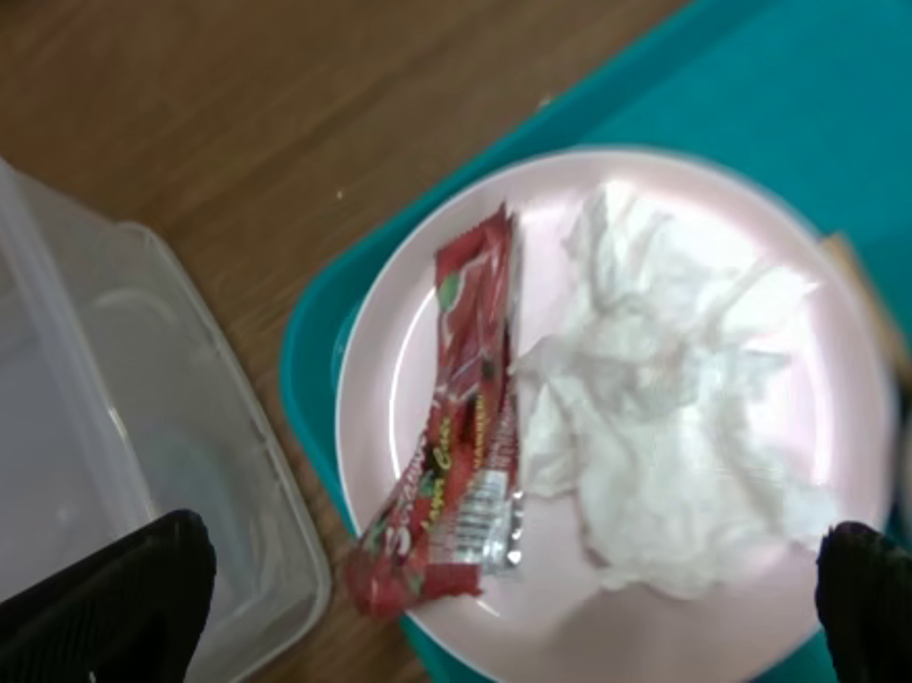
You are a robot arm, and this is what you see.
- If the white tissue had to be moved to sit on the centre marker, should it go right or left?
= left
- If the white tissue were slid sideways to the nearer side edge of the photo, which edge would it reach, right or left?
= right
